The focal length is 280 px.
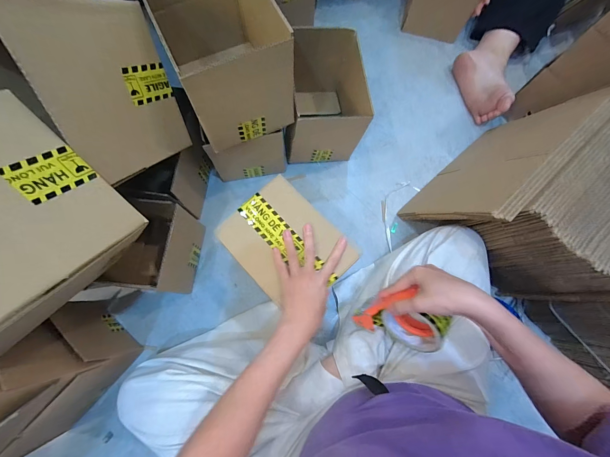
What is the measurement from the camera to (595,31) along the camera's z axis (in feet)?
1.645

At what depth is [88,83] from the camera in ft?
1.094

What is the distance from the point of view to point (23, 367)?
1.099 ft

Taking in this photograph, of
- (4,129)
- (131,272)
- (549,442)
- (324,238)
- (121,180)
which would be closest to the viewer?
(549,442)

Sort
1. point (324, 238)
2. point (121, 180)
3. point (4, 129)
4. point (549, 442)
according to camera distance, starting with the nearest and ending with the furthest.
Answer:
1. point (549, 442)
2. point (4, 129)
3. point (121, 180)
4. point (324, 238)

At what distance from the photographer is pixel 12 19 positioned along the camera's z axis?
265mm

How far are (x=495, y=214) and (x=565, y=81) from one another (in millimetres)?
396

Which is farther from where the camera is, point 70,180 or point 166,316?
point 166,316

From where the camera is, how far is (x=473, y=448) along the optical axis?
245 millimetres

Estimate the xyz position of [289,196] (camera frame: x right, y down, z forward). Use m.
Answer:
(-0.027, -0.054, 0.472)

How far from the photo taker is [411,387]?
1.350 feet

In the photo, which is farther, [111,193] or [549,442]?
[111,193]

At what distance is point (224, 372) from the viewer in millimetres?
471

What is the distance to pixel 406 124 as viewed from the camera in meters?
0.718

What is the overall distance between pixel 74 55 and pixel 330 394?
58.6 centimetres

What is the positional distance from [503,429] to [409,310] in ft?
0.483

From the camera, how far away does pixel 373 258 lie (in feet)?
2.089

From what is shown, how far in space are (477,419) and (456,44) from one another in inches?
35.45

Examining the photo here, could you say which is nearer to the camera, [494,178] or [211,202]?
[494,178]

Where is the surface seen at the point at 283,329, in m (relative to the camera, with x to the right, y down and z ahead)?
(-0.030, 0.141, 0.389)

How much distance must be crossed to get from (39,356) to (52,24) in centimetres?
39.5

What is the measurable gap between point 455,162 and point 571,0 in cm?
48.7

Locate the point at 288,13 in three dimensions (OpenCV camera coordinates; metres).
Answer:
(-0.036, -0.475, 0.620)
